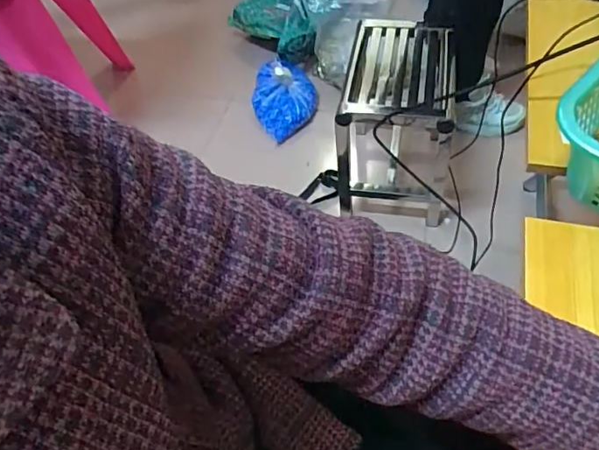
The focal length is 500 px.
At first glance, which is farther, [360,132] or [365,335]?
[360,132]

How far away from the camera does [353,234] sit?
28.5 cm

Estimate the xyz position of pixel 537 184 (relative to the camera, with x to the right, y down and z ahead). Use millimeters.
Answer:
(542, -93, 1114)

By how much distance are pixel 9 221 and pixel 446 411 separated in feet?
0.88

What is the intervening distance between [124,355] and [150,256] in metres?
0.05

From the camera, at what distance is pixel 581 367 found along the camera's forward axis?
0.29m

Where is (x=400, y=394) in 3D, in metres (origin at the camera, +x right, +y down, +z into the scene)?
(0.064, 0.107, 0.312)

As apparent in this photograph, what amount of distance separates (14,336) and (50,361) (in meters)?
0.01

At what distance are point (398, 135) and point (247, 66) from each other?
647mm

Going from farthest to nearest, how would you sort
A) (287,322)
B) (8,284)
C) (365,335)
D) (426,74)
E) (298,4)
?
(298,4) > (426,74) > (365,335) > (287,322) > (8,284)

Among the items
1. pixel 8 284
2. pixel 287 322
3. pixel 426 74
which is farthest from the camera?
pixel 426 74

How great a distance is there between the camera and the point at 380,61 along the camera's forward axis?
45.32 inches

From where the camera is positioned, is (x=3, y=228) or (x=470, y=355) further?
(x=470, y=355)

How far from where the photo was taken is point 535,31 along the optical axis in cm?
78.6

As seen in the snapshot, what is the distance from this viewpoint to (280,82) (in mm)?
1320

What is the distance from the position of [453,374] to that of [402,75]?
1.05 m

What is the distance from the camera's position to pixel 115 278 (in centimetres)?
19.3

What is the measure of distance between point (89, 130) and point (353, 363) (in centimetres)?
18.6

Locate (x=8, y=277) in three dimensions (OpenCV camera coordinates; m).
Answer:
(-0.091, 0.016, 0.161)

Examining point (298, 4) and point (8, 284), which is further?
point (298, 4)

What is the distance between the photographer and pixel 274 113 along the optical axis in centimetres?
131.3

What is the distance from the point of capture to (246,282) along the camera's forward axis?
24.7 cm

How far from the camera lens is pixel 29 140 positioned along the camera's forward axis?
0.582 feet
